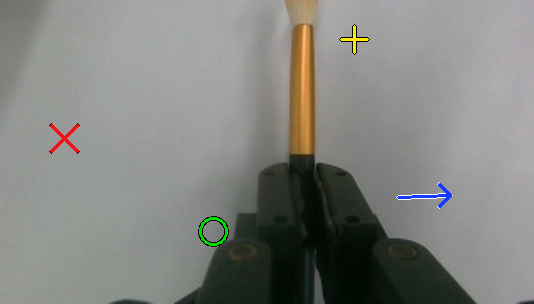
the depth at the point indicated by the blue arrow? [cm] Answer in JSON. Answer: {"answer_cm": 12.0}
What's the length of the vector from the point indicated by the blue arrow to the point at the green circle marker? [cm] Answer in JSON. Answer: {"answer_cm": 7.9}
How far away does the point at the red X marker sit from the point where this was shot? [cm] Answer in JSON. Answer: {"answer_cm": 10.7}
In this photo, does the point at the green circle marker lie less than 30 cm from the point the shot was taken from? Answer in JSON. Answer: {"answer": true}
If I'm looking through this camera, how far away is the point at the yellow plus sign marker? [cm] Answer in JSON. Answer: {"answer_cm": 12.0}
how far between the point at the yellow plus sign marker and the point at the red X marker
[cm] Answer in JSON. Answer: {"answer_cm": 9.5}
